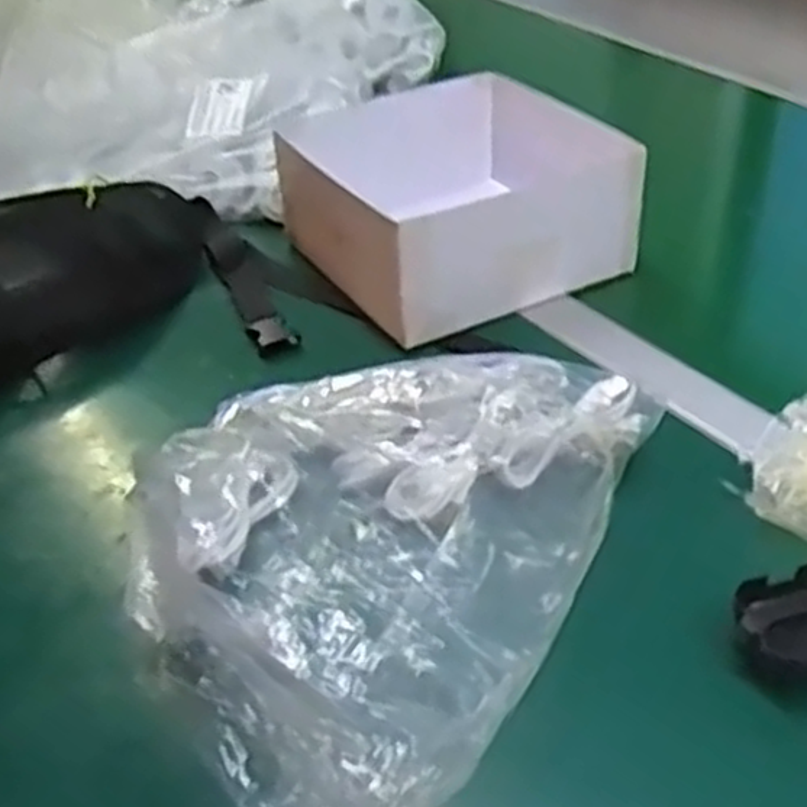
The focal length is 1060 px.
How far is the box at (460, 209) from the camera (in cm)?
79.5
